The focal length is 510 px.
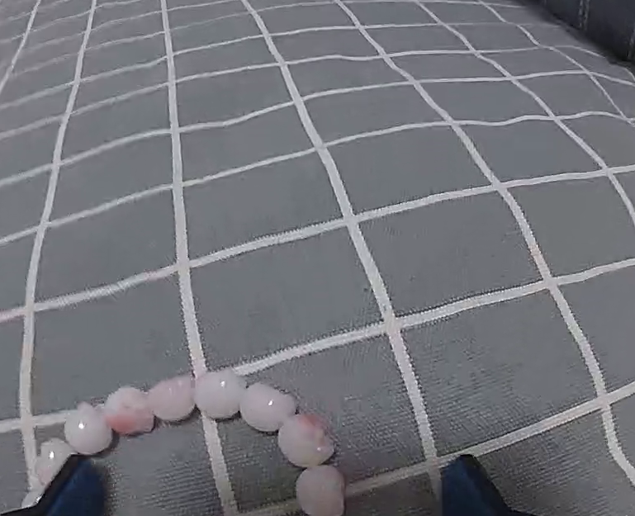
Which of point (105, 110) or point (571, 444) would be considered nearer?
point (571, 444)

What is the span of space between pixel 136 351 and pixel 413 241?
8.2cm

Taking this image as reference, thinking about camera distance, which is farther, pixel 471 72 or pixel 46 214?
pixel 471 72

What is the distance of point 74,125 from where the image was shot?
199mm

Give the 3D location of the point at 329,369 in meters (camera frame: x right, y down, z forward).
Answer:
(0.003, 0.026, 0.119)

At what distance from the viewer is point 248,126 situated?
187 mm

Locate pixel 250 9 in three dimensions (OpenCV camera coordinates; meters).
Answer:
(-0.036, -0.148, 0.274)

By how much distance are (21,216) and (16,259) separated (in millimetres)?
22

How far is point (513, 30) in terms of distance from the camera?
267mm

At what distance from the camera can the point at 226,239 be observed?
0.487ft

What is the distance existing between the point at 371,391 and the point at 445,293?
0.113 feet

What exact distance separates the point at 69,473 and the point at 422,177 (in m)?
0.131

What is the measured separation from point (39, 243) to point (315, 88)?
124mm

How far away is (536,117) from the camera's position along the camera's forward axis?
18.8 centimetres

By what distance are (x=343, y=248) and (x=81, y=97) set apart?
0.158 metres

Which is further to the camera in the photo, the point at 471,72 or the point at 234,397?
the point at 471,72

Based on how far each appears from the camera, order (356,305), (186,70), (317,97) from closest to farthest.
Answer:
(356,305) < (317,97) < (186,70)

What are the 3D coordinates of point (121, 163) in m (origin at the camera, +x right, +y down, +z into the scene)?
(-0.072, -0.037, 0.178)

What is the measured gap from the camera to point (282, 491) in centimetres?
10.3

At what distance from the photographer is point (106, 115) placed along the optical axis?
20.2 cm

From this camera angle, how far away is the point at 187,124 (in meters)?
0.192

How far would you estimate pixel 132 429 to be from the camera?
10.9 cm

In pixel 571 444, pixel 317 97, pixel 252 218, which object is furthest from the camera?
pixel 317 97
